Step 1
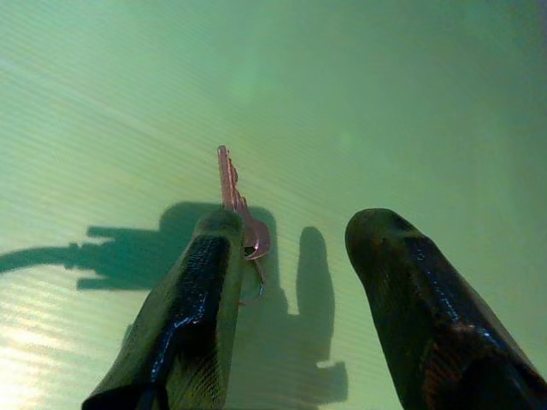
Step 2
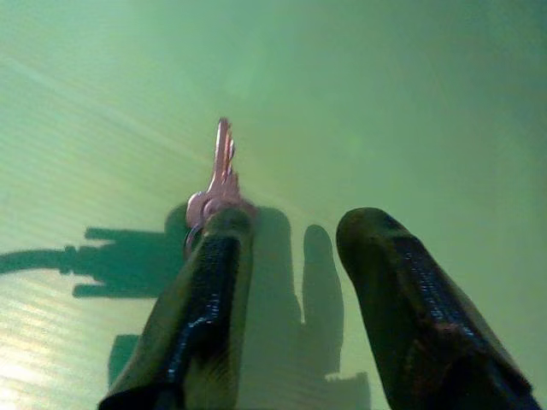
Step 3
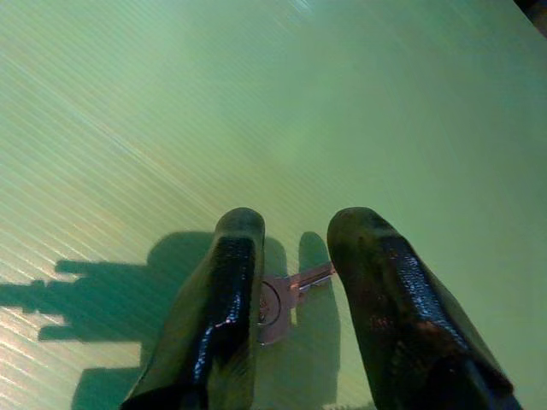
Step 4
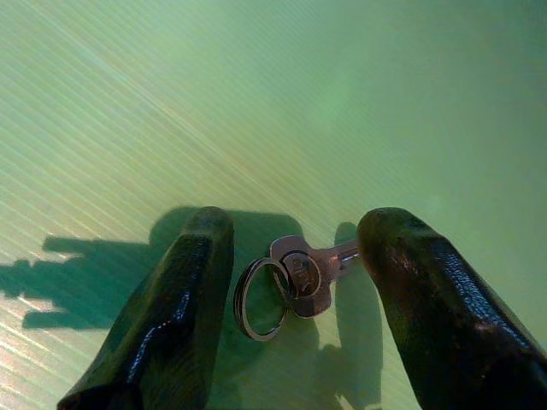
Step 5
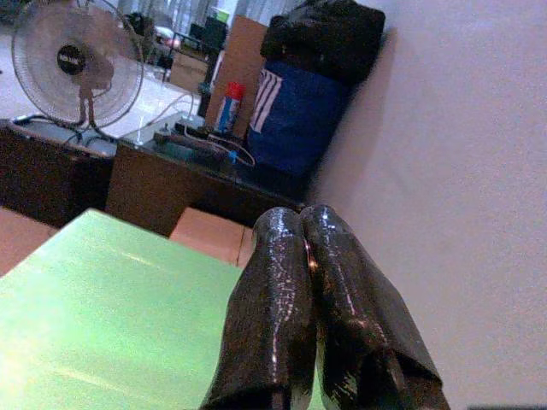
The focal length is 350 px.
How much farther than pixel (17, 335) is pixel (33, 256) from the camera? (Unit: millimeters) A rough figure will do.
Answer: 92 millimetres
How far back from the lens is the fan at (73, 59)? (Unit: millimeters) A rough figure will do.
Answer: 1142 millimetres
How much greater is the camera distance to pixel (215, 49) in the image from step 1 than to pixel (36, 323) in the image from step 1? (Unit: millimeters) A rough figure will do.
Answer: 65 millimetres
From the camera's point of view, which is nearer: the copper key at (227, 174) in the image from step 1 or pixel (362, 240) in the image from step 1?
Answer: pixel (362, 240) in the image from step 1
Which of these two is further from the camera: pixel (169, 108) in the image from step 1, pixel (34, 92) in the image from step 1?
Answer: pixel (169, 108) in the image from step 1
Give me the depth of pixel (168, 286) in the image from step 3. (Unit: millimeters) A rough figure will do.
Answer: 108 millimetres
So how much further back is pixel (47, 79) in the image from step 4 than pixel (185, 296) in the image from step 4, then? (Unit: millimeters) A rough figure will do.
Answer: 35 millimetres
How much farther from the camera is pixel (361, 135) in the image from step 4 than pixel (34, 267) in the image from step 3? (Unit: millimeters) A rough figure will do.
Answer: 49 millimetres
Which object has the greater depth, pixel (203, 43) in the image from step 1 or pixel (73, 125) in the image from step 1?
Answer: pixel (203, 43) in the image from step 1
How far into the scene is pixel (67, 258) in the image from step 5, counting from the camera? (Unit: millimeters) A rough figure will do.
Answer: 456 millimetres
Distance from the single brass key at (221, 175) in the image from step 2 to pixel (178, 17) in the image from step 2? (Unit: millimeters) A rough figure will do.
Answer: 75 millimetres
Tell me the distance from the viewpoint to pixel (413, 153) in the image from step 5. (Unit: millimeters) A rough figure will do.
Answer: 546 millimetres
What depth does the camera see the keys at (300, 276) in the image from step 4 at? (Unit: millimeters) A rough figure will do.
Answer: 110 millimetres
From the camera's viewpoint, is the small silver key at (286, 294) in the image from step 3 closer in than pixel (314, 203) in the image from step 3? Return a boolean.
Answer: true
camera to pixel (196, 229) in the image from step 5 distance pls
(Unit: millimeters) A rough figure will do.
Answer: 848 millimetres
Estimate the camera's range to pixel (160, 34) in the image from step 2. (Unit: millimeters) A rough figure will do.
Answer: 145 millimetres
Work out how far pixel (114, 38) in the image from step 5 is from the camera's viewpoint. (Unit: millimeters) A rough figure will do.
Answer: 1128 millimetres
